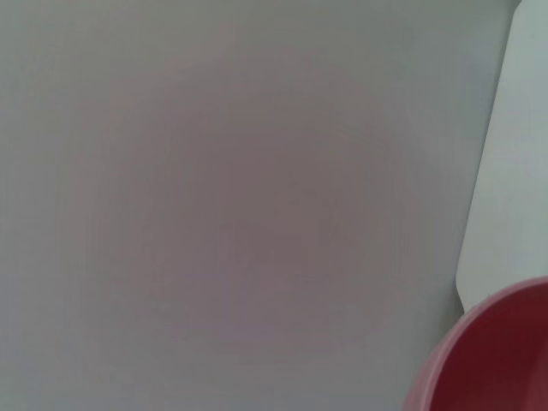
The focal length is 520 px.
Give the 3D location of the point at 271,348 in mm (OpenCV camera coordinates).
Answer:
(3, 110, 409)

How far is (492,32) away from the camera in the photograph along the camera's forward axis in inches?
24.12

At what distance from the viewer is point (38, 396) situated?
34.5cm

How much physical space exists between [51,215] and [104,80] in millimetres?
118

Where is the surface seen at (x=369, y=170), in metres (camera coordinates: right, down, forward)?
(0.098, -0.036, 0.507)

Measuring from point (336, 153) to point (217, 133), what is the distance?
119mm

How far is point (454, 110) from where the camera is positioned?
57.3 centimetres

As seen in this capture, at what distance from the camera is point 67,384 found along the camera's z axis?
1.157ft

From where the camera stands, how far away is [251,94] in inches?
18.59

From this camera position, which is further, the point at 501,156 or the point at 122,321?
the point at 501,156

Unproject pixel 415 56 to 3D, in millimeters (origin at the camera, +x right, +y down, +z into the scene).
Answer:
(158, -163, 563)

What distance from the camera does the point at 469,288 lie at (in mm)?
486

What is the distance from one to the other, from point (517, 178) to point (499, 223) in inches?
1.89

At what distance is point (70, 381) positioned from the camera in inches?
13.93

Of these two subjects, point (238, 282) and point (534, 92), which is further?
point (534, 92)

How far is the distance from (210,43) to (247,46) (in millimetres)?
35

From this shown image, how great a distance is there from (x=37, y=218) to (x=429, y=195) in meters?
0.361

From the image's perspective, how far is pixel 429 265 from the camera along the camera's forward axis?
506mm

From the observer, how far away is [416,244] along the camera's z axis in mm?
505

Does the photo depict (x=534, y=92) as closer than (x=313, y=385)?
No

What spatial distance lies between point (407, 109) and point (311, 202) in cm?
16.1
